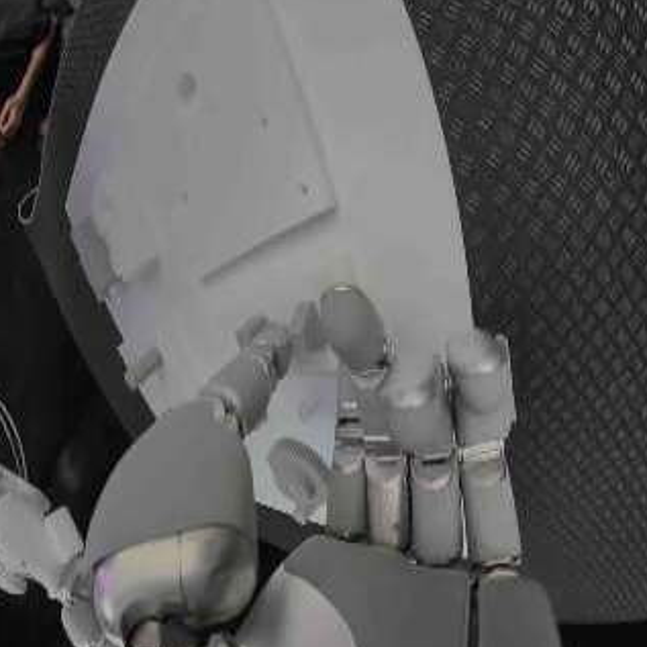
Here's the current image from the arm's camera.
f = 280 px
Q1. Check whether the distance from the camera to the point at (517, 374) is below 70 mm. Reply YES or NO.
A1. NO

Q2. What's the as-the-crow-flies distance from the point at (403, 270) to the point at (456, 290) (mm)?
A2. 25 mm

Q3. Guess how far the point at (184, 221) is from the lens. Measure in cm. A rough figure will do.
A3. 16 cm

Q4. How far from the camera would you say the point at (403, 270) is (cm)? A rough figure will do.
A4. 12 cm

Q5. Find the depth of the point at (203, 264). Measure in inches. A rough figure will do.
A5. 6 in

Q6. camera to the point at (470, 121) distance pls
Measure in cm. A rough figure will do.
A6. 9 cm

